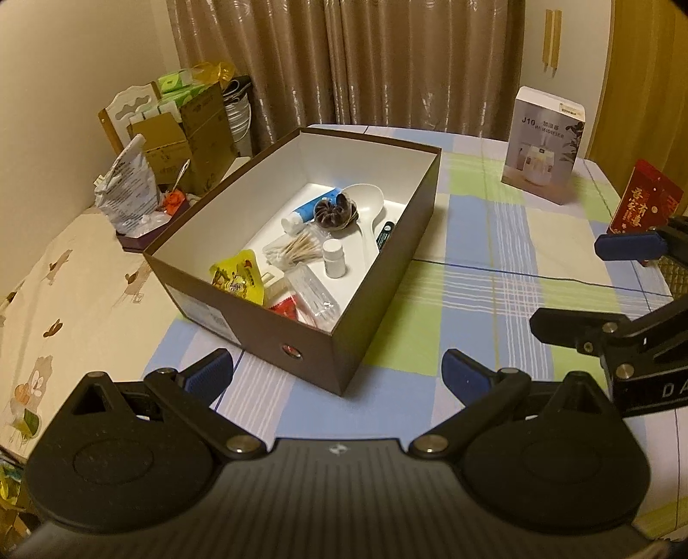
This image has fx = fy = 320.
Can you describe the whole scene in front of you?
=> An open box with a brown outside and white inside sits on a checked cloth, holding small items such as a white spoon, a tube, a bottle, cotton swabs and a yellow packet. Behind it are shiny brown curtains, with a cardboard box and bags to the left and a product carton to the right. Black gripper parts fill the bottom and right edge of the view.
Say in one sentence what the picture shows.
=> It shows an open box of small household items on a checked cloth, seen from behind black gripper parts in a room with brown curtains.
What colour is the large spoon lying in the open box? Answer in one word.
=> White
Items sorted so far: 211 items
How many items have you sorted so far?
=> I have sorted 211 items so far.
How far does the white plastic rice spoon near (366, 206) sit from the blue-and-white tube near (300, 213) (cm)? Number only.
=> 10.5
